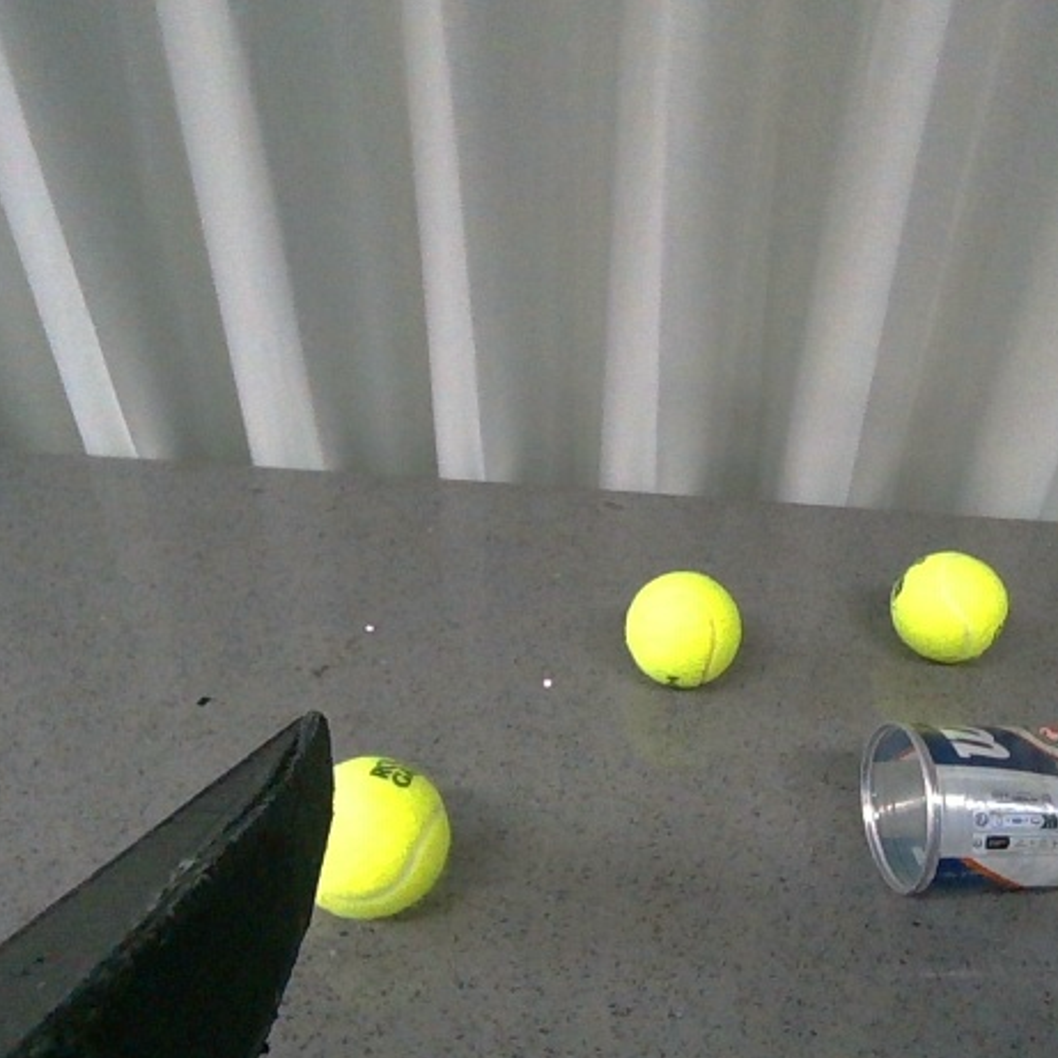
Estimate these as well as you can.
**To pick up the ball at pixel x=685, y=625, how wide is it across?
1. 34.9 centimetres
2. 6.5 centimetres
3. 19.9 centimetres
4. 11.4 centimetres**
2. 6.5 centimetres

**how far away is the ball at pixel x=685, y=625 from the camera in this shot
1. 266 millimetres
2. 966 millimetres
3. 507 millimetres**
3. 507 millimetres

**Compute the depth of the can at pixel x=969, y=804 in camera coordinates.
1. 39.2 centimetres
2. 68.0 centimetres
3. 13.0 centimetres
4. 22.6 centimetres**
1. 39.2 centimetres

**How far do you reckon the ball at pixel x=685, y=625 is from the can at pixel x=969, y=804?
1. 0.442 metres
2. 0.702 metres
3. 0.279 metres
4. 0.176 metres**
4. 0.176 metres

